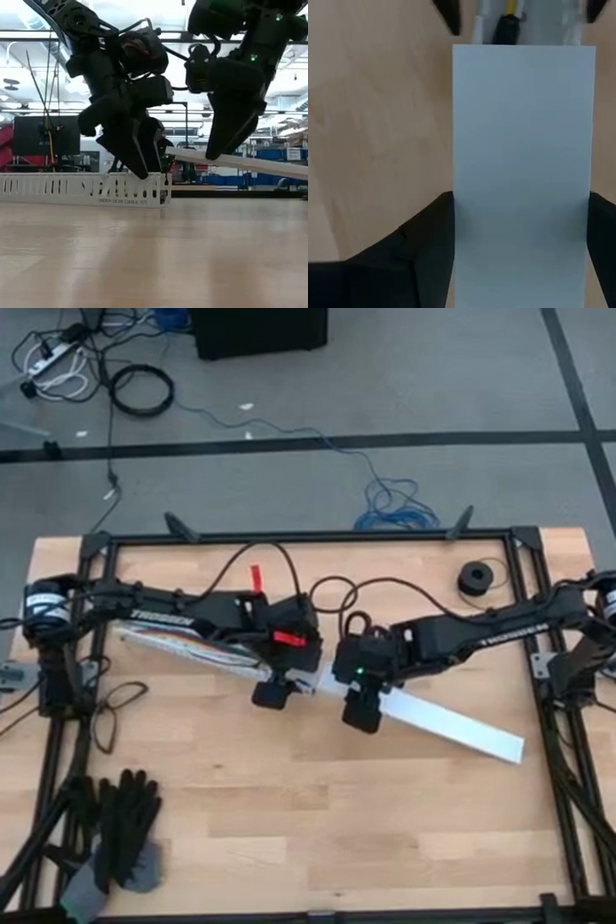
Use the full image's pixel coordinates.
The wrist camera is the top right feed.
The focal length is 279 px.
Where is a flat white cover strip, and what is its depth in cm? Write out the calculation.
Position in the image: (524, 146)
Opposite edges: (454, 176), (590, 176)
Size in pixels = 590 - 454 = 136 px
Actual size ≈ 4.8 cm
Distance = focal length * actual size / size in pixels = 279 * 4.8 / 136 = 9.8 cm
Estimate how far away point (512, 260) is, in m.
0.10
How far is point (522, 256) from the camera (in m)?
0.10
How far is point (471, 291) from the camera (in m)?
0.10
